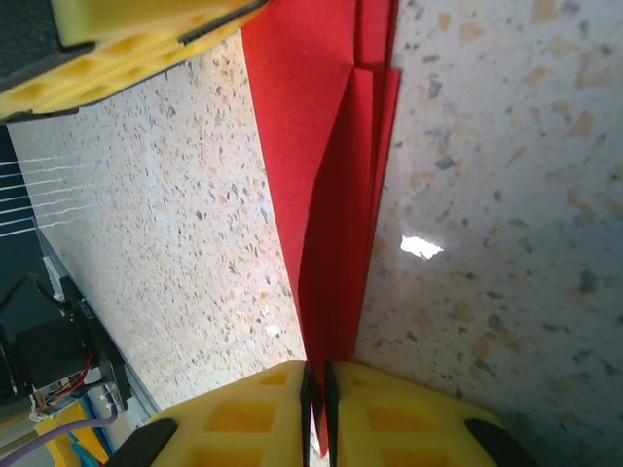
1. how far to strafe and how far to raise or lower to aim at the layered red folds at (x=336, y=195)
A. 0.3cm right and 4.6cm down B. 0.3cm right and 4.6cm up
B
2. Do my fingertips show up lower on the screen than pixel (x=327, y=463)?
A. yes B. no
B
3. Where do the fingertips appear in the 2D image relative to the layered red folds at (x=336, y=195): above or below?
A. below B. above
A
